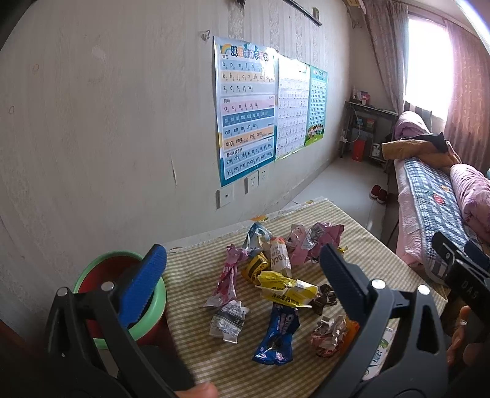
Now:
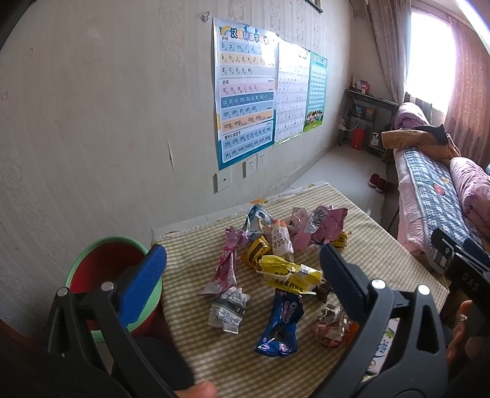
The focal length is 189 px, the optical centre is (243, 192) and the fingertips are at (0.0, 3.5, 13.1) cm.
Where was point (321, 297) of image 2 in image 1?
[317, 310]
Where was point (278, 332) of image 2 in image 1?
[275, 342]
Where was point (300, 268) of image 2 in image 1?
[296, 283]
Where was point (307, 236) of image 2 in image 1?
[304, 252]
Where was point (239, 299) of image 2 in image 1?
[239, 312]
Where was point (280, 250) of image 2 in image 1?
[278, 266]
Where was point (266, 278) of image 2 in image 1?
[264, 293]
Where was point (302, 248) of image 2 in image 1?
[299, 264]
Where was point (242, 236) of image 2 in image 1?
[242, 253]
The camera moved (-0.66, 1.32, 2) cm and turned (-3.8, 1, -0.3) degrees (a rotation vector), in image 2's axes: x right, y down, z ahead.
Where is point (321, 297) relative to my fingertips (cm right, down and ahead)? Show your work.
Match in image 1: (317, 310)
Lens distortion: too large to triangulate
Depth by eye ≈ 26.1 cm
Right of the camera ≈ 13.0 cm
Down from the camera ≈ 17.5 cm
Offset = (right, down, depth) - fingertips = (13.0, 17.5, 26.1) - (0.0, 3.5, 13.1) = (13.0, 14.0, 13.0) cm
Between the fingers? no
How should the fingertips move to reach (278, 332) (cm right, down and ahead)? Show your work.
Match in image 1: (275, 342)
Lens distortion: too large to triangulate
Depth by eye ≈ 21.7 cm
Right of the camera ≈ 5.1 cm
Down from the camera ≈ 20.3 cm
Offset = (right, down, depth) - fingertips = (5.1, 20.3, 21.7) - (0.0, 3.5, 13.1) = (5.1, 16.8, 8.6) cm
Between the fingers? no
